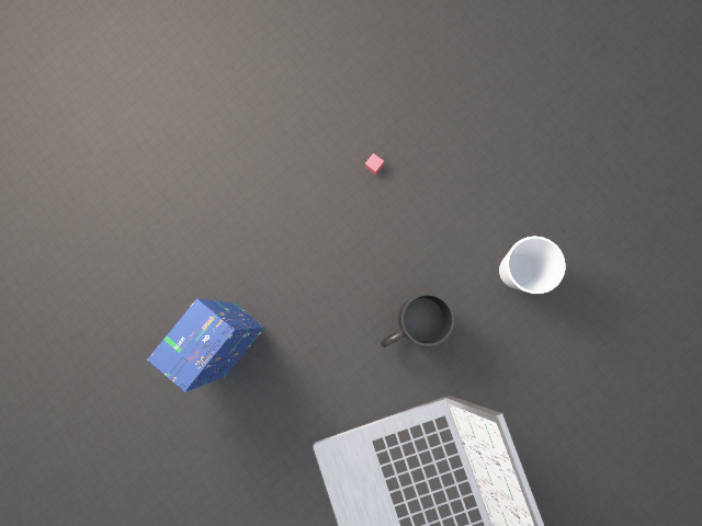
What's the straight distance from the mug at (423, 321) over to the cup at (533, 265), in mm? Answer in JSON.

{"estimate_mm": 184}

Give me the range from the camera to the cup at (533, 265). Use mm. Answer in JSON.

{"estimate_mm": 735}

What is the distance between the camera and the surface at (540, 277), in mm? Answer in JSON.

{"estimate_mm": 710}

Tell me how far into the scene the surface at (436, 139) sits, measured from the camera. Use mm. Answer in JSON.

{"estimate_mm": 768}

